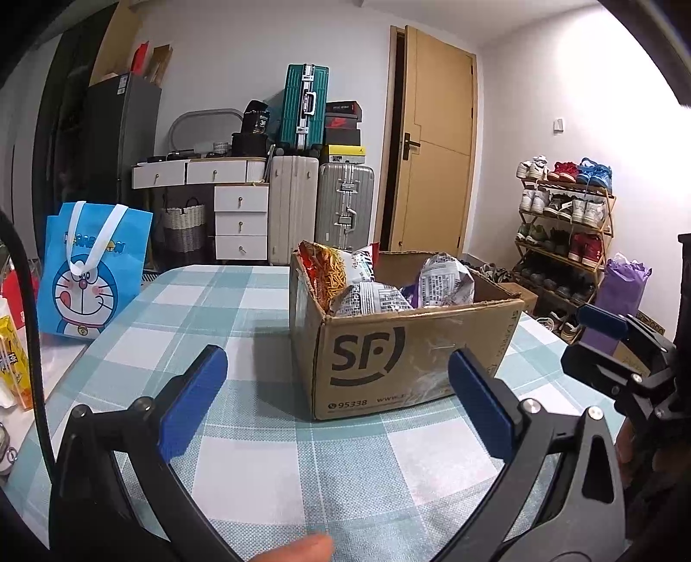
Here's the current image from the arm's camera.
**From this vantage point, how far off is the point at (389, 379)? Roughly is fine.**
~212 mm

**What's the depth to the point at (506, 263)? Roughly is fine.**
~2287 mm

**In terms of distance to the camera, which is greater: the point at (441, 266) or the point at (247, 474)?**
The point at (441, 266)

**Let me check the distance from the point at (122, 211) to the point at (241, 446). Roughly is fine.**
~479 mm

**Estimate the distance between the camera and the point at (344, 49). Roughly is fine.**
~1937 mm

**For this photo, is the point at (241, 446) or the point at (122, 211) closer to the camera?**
The point at (241, 446)

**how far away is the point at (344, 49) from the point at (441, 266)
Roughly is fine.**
~2732 mm

